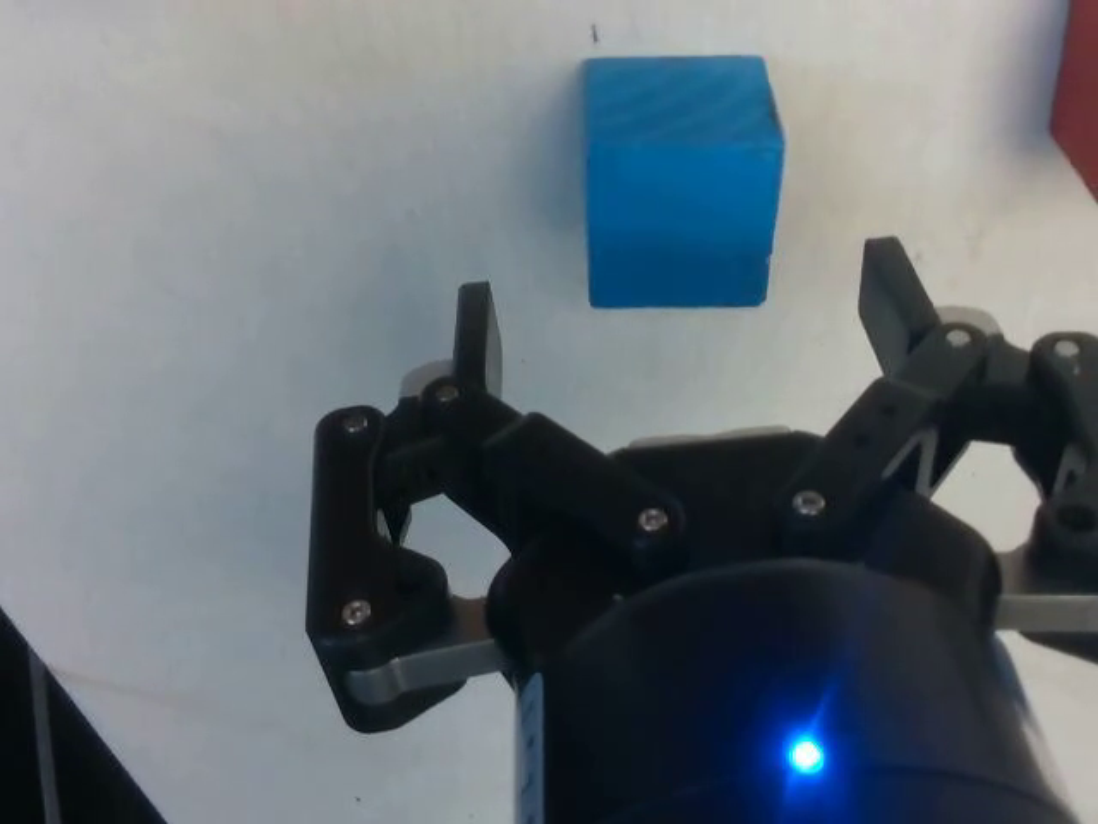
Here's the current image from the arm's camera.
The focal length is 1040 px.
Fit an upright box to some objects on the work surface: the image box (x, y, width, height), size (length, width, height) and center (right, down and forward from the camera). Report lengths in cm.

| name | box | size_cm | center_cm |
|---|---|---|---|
| blue wooden cube | [583, 57, 201, 250] | [4.9, 4.8, 5.1] | [3.5, -6.5, 28.8] |

